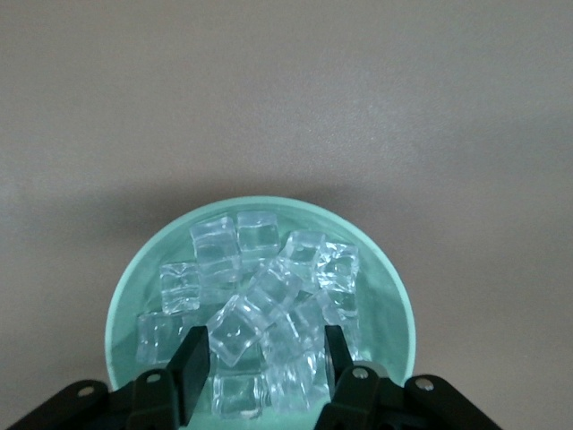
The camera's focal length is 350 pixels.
Where in the image do you see a green bowl, and how far from the camera (in inches)?
=> x=394, y=309, 6.2 in
If I drew a straight line from the spot at x=413, y=324 to the spot at x=406, y=38, how long would it be? (Unit: inches)
=> 5.9 in
Give the pixel coordinates of any ice.
=> x=255, y=309
